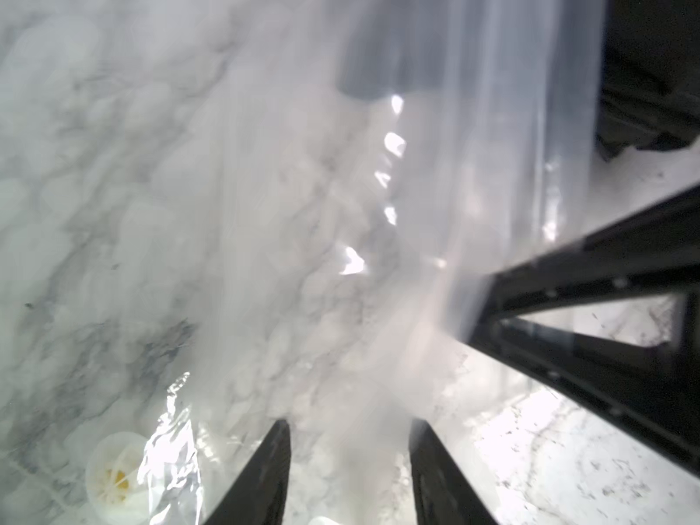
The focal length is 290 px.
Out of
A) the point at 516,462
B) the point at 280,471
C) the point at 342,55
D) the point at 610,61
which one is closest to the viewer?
the point at 280,471

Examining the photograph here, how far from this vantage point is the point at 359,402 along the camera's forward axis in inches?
6.95

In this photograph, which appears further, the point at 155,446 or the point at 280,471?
the point at 155,446

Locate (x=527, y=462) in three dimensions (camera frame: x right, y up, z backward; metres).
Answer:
(0.101, -0.107, -0.167)

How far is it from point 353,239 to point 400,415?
0.338 feet

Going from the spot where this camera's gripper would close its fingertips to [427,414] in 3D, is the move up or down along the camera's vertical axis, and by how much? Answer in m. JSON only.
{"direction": "down", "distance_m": 0.032}

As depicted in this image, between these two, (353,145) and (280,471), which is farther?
(353,145)

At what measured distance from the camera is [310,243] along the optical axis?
18.5 cm

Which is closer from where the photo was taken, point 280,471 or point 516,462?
point 280,471

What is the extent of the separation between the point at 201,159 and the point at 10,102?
14.6 cm

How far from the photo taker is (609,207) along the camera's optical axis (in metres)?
0.173

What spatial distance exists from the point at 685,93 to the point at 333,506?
10.37 inches

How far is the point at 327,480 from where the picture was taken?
6.89 inches

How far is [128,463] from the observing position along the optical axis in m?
0.183

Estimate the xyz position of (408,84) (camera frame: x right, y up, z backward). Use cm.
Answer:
(3.6, 10.4, -18.5)

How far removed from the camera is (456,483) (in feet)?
0.224

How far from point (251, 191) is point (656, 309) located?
24.6cm

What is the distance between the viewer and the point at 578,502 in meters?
0.164

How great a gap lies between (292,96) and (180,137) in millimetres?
80

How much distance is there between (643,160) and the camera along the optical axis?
0.567 feet

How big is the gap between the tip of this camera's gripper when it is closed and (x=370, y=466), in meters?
0.102

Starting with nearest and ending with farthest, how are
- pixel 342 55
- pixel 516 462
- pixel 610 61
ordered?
pixel 610 61 → pixel 516 462 → pixel 342 55

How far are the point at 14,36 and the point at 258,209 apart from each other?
0.218 meters

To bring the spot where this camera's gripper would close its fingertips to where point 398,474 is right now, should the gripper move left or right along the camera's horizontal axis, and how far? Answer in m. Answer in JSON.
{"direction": "right", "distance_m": 0.030}

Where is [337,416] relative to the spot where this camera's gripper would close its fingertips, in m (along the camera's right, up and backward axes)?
(-0.006, -0.036, -0.083)

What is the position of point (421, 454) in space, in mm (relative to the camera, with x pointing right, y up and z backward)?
(19, -48, -79)

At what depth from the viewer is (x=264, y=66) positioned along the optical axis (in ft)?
0.635
